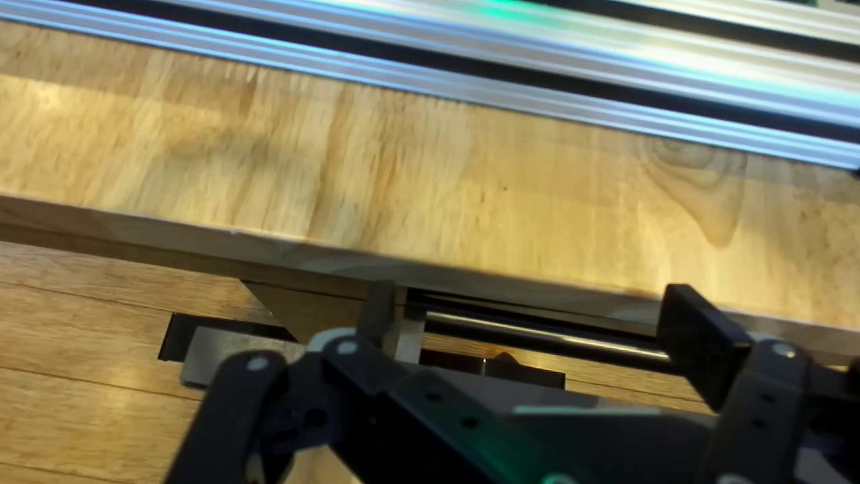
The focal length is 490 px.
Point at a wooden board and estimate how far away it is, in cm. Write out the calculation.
Location: (183, 153)
Endpoints: (409, 284), (441, 100)
Size in pixels = √((441 - 409)² + (284 - 100)²) = 187 px
True size ≈ 7.0 cm
Depth = focal length · true size / size in pixels = 490 · 7.0 / 187 = 18.3 cm
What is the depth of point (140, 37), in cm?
18.2
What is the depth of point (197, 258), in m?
0.197
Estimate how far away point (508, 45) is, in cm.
15.8
